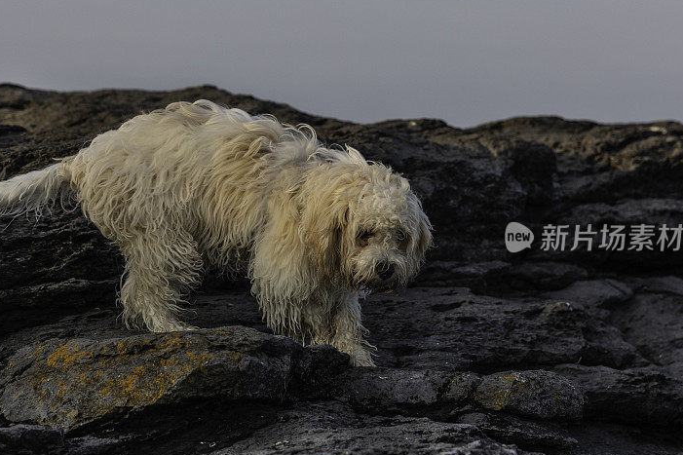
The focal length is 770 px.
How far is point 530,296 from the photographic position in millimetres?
10524

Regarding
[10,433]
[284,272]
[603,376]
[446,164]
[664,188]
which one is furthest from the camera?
[664,188]

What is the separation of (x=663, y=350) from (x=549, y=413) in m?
4.75

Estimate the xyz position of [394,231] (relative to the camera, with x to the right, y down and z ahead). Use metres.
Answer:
(0.41, 0.03, 5.96)

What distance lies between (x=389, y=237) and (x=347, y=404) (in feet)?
4.36

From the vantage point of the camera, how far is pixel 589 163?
12900 mm

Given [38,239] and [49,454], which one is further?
[38,239]

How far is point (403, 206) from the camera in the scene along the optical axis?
234 inches

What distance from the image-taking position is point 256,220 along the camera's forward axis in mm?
6422

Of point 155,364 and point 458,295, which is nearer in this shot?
point 155,364

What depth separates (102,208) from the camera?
641 centimetres

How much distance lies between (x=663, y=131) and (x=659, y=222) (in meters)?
3.05

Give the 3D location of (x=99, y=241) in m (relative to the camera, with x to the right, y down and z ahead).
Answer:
(-2.32, 0.13, 7.34)

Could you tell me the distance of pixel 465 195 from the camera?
10279 millimetres

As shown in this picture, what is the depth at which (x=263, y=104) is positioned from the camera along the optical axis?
1115 cm

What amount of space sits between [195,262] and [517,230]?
584 cm

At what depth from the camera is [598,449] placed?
723 cm

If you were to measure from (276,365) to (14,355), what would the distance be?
217 cm

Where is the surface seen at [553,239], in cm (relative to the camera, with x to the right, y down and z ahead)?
(314, 17, 1137)

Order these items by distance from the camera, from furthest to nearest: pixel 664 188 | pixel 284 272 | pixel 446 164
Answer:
pixel 664 188 > pixel 446 164 > pixel 284 272

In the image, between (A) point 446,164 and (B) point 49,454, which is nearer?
(B) point 49,454

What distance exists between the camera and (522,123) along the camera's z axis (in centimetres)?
1457

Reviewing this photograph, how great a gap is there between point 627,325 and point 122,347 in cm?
761
